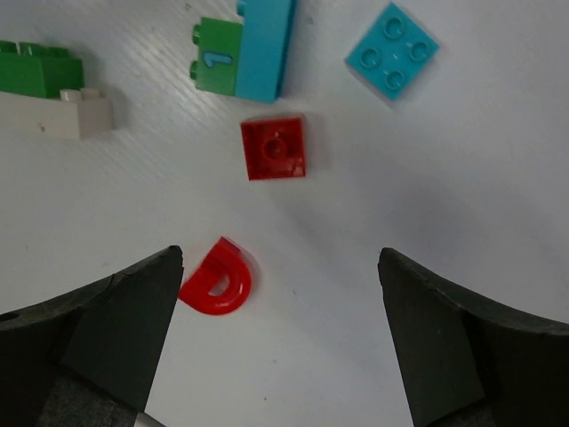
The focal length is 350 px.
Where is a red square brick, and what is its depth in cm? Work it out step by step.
Position in the image: (274, 148)
Edges: (272, 118), (276, 178)
Apparent span = √((276 − 272)² + (178 − 118)²) = 60 px
True span ≈ 3.1 cm
Distance = focal length × true span ÷ apparent span = 350 × 3.1 ÷ 60 = 18.1 cm
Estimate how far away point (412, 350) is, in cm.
10.7
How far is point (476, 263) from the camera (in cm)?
22.4
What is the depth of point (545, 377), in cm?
5.4
